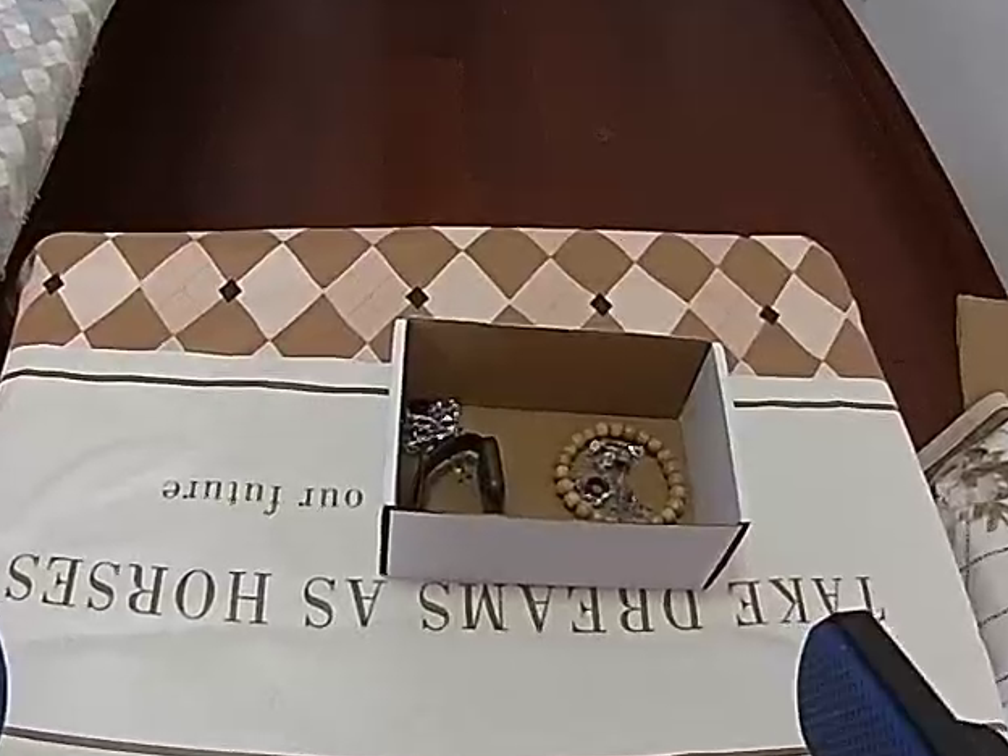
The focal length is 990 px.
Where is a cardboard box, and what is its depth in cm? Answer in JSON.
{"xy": [527, 388], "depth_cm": 57.1}
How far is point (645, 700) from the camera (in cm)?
46.9
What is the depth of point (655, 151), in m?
1.476
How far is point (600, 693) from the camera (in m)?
0.472
